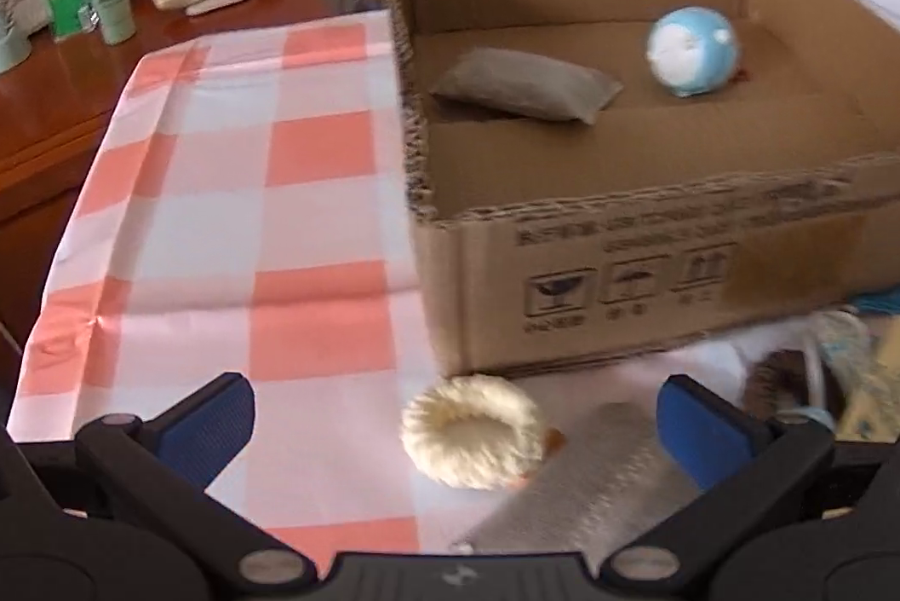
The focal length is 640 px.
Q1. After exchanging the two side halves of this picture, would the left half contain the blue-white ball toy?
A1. yes

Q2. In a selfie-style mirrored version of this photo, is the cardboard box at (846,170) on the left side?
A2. yes

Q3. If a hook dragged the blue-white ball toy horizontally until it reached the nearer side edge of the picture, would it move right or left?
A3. right

